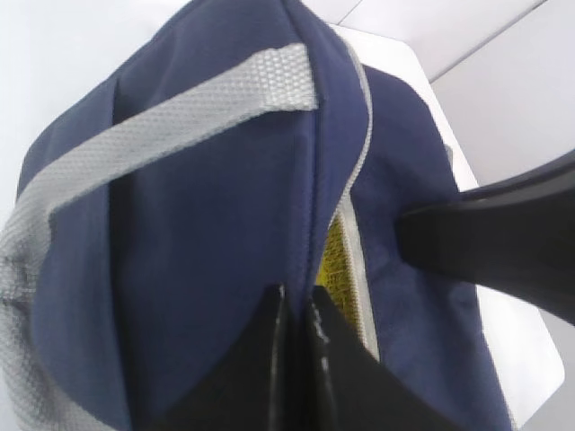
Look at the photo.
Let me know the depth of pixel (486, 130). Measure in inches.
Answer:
It's 35.6in away.
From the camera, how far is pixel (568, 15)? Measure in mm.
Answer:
It's 788mm away.
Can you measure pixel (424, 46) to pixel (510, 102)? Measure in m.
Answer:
Roughly 0.205m in a straight line.
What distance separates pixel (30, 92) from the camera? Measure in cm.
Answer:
It's roughly 35.4cm from the lens.
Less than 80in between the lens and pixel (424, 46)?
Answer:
Yes
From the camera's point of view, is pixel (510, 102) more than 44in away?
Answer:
No
